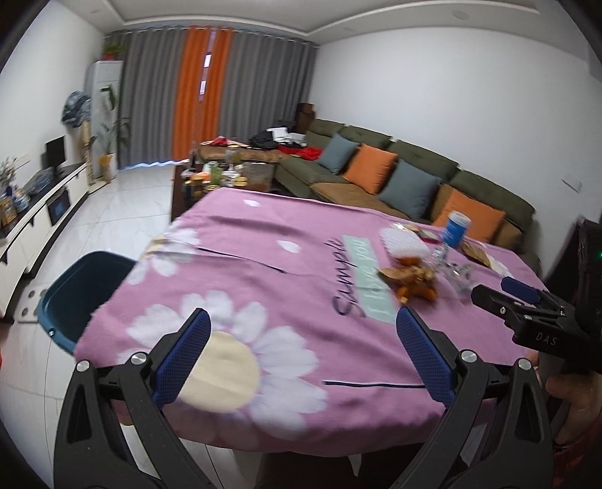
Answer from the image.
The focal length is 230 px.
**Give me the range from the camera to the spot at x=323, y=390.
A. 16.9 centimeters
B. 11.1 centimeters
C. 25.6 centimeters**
A

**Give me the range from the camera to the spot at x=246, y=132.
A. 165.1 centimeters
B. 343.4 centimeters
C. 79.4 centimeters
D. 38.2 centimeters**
B

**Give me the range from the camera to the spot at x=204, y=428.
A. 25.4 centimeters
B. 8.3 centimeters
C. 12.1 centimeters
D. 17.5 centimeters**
C

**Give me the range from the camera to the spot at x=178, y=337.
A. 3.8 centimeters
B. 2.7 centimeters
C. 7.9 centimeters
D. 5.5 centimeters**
C

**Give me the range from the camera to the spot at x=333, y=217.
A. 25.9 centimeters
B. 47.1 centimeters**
B

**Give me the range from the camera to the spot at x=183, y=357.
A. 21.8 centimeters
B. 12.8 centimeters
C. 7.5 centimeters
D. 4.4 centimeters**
C

